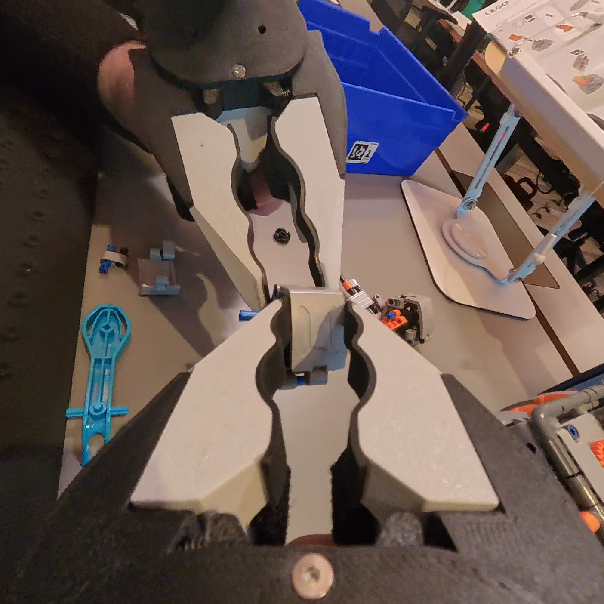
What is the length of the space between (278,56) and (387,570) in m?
0.198

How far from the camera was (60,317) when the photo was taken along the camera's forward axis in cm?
20.6

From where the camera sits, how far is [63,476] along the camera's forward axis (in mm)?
171

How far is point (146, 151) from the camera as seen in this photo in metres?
0.315

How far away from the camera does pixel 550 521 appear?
5.4 centimetres

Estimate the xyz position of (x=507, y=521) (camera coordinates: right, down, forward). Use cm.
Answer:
(3.6, 3.9, 5.5)

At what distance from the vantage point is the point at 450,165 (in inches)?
25.03

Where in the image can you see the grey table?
[431, 352]

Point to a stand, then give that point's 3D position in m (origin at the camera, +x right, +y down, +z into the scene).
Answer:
[562, 112], at (0.240, -0.171, 0.327)

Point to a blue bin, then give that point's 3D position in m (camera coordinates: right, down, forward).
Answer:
[386, 103], at (0.093, -0.210, 0.394)

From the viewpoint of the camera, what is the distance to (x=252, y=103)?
187mm

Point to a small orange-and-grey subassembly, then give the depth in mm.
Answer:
(399,312), 305 mm

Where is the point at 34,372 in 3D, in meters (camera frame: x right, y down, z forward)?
(-0.136, 0.037, 0.180)

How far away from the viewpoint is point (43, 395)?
17.6cm

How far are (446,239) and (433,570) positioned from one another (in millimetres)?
462

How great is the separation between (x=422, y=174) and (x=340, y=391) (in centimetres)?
43.4

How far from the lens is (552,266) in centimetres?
55.9
